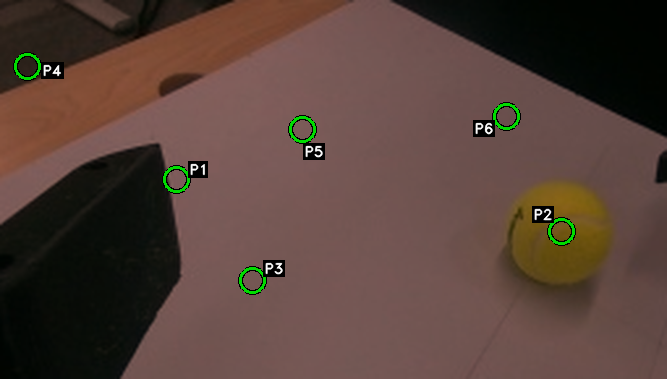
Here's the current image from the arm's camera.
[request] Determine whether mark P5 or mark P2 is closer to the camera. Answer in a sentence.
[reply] It's mark P2.
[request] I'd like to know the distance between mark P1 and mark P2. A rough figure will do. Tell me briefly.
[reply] Close to 25 cm.
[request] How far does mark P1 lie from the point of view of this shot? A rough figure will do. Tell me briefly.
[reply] 39 cm from the camera.
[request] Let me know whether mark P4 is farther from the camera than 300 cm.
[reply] no
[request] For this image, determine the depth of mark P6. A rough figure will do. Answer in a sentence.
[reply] The depth is 51 cm.
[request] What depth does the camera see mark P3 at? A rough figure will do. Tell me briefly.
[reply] Looks like 34 cm.
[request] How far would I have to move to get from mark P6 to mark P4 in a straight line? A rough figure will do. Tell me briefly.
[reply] approx 145 cm
